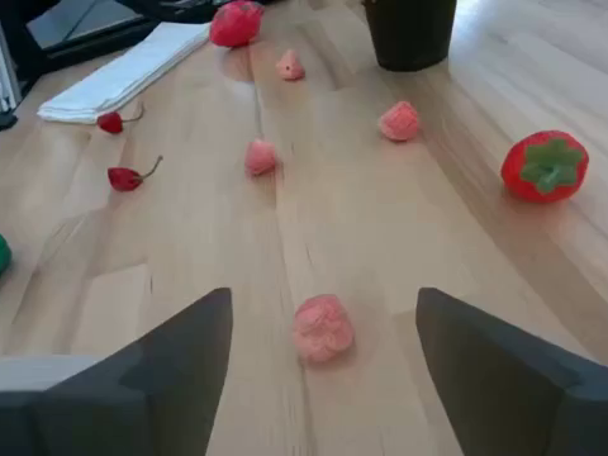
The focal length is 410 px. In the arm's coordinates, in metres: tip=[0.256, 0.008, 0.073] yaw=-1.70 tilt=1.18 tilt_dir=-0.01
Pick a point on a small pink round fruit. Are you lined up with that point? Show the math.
Small pink round fruit: at (322, 328)
Spot straight below the gripper: (375, 429)
Gap right in the picture: about -0.017 m
Gap up in the picture: about 0.042 m
Picture right, in the arm's axes = (cos(yaw), sin(yaw)) = (cos(-1.70), sin(-1.70)) = (-0.129, -0.992)
Picture up, in the arm's axes = (-sin(yaw), cos(yaw)) = (0.992, -0.129)
Move = gap right * picture right + gap up * picture up = -0.017 * (-0.129, -0.992) + 0.042 * (0.992, -0.129) = (0.044, 0.011) m
Goal = tip + move = (0.256, 0.008) + (0.044, 0.011) = (0.300, 0.019) m
Length of the move = sqrt(0.044^2 + 0.011^2) = 0.045 m
Lined up (within 0.02 m)? 0.045 >= 0.02, so no
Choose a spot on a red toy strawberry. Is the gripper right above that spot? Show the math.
Red toy strawberry: at (544, 169)
Spot straight below the gripper: (375, 429)
Gap right in the picture: about 0.106 m
Gap up in the picture: about 0.107 m
Picture right, in the arm's axes = (cos(yaw), sin(yaw)) = (cos(-1.70), sin(-1.70)) = (-0.129, -0.992)
Picture up, in the arm's axes = (-sin(yaw), cos(yaw)) = (0.992, -0.129)
Move = gap right * picture right + gap up * picture up = 0.106 * (-0.129, -0.992) + 0.107 * (0.992, -0.129) = (0.092, -0.119) m
Goal = tip + move = (0.256, 0.008) + (0.092, -0.119) = (0.348, -0.111) m
Length of the move = sqrt(0.092^2 + (-0.119)^2) = 0.150 m
Lined up (within 0.02 m)? 0.150 >= 0.02, so no
